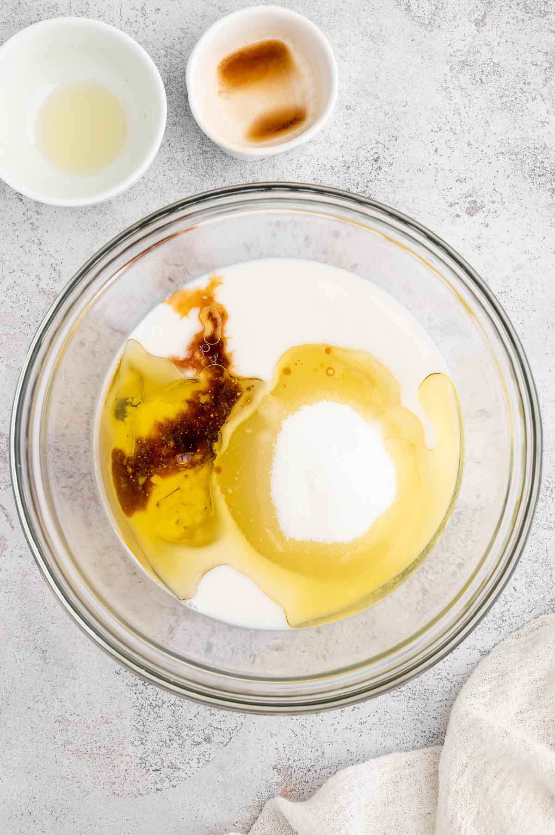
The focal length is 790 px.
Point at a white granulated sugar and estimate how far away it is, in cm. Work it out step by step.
Location: (329, 473)
Endpoints: (328, 542), (333, 401)
Span in the image = √((333 - 328)² + (542 - 401)²) = 141 px
True span ≈ 6.5 cm
Distance from the camera = focal length · true span / span in the image = 790 · 6.5 / 141 = 36.4 cm
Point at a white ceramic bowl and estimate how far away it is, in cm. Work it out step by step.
Location: (244, 36)
Endpoints: (188, 88), (331, 49)
Span in the image = √((331 - 188)² + (88 - 49)²) = 148 px
True span ≈ 7.0 cm
Distance from the camera = focal length · true span / span in the image = 790 · 7.0 / 148 = 37.4 cm
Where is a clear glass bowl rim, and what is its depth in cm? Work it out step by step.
Location: (486, 591)
Endpoints: (127, 228), (435, 662)
Span in the image = √((435 - 127)² + (662 - 228)²) = 532 px
True span ≈ 25.4 cm
Distance from the camera = focal length · true span / span in the image = 790 · 25.4 / 532 = 37.7 cm
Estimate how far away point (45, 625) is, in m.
0.393
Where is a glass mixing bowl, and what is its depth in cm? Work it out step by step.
Location: (149, 605)
Endpoints: (37, 338), (512, 568)
Span in the image = √((512 - 37)² + (568 - 338)²) = 528 px
True span ≈ 26.4 cm
Distance from the camera = focal length · true span / span in the image = 790 · 26.4 / 528 = 39.5 cm
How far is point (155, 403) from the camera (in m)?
0.373
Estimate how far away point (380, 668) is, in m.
0.390
